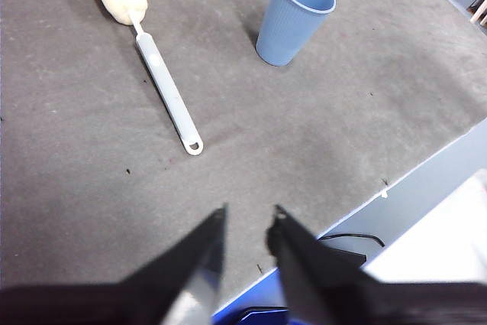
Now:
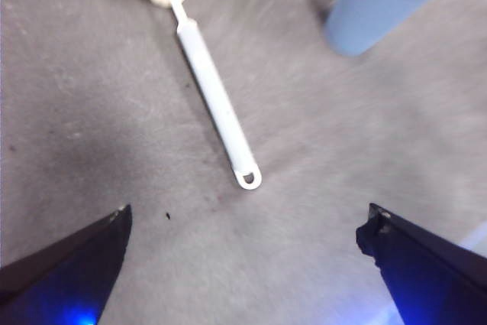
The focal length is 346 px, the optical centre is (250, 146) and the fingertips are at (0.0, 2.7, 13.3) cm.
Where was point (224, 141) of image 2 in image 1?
[174, 119]
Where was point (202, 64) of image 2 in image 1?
[156, 63]
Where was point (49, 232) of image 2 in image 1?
[31, 178]
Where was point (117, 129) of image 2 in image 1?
[86, 109]
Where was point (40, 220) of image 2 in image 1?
[24, 170]
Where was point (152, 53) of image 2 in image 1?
[115, 57]
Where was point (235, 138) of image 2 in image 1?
[183, 117]
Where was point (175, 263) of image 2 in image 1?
[134, 204]
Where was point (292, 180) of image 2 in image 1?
[229, 149]
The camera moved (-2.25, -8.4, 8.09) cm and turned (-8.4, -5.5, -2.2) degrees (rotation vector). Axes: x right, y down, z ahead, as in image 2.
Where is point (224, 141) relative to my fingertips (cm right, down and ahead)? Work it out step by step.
Same point in image 1: (174, 119)
Lens distortion: small
Corrected for the turn = (174, 119) rotated by (8.4, 5.5, 2.2) degrees = (209, 66)
Disparity in y = 66 - 141 = -75 px
Pixels from centre = 66 - 146 = -80 px
Depth = (focal length × move down - pixels from centre × move ahead) / disparity = (346 × (-8.4) - (-80) × 8.09) / (-75) = (-2906.4 - (-647.2)) / (-75) = -2259.2 / (-75) = 30.1 cm
Right of the camera = (x - centre x) × depth / focal length = (224 - 250) × 30.1 / 346 = -2.3 cm
Down from the camera = (y - centre y) × depth / focal length = (141 - 146) × 30.1 / 346 = -0.4 cm
Offset = (right, down, depth) - fingertips = (-2.3, -0.4, 30.1) - (0.0, 2.7, 13.3) = (-2.3, -3.1, 16.8) cm
If I closed now, would that point be between the fingertips? no
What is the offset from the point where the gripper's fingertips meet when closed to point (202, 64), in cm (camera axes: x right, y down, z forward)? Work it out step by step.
Same point in image 1: (156, 63)
Lens distortion: small
Corrected for the turn = (156, 63) rotated by (8.4, 5.5, 2.2) degrees = (192, 6)
Disparity in y = 6 - 64 = -58 px
Pixels from centre = 6 - 146 = -140 px
Depth = (focal length × move down - pixels from centre × move ahead) / disparity = (346 × (-8.4) - (-140) × 8.09) / (-58) = (-2906.4 - (-1132.6)) / (-58) = -1773.8 / (-58) = 30.6 cm
Right of the camera = (x - centre x) × depth / focal length = (202 - 250) × 30.6 / 346 = -4.2 cm
Down from the camera = (y - centre y) × depth / focal length = (64 - 146) × 30.6 / 346 = -7.3 cm
Offset = (right, down, depth) - fingertips = (-4.2, -7.3, 30.6) - (0.0, 2.7, 13.3) = (-4.2, -10.0, 17.3) cm
If I closed now, would that point be between the fingertips? no
